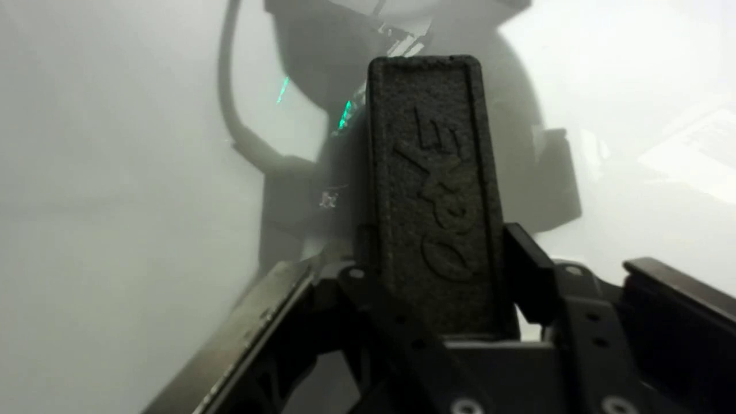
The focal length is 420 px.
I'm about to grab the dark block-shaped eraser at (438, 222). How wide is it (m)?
0.047 meters or so.
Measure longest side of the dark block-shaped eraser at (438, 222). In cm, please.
Roughly 11.0 centimeters.
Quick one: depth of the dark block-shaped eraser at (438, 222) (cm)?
Estimated at 15.2 centimeters.
